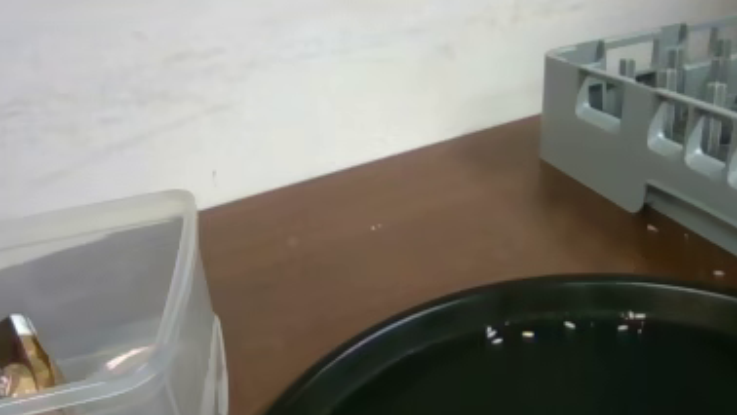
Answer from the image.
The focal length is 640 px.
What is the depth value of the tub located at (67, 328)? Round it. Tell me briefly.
Looks like 16 inches.

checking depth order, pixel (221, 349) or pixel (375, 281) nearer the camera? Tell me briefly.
pixel (221, 349)

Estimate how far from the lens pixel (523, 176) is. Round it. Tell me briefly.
24 inches from the camera.

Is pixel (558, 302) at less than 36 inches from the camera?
yep

